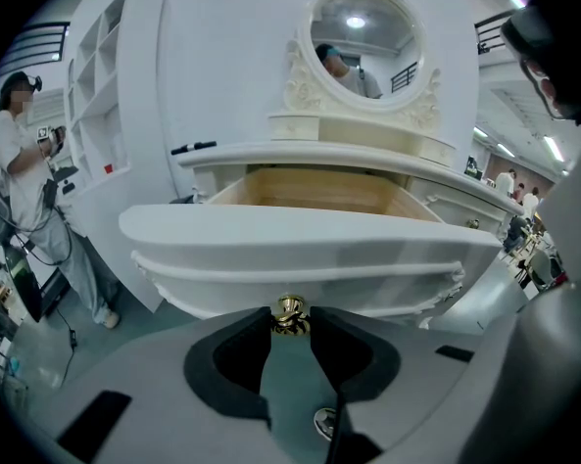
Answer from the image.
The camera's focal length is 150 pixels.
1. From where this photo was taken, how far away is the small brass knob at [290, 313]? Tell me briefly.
94 millimetres, roughly.
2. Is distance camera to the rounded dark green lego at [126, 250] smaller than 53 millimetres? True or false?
The camera can't see the rounded dark green lego from here.
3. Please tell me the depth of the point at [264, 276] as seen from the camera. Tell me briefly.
93 millimetres, roughly.
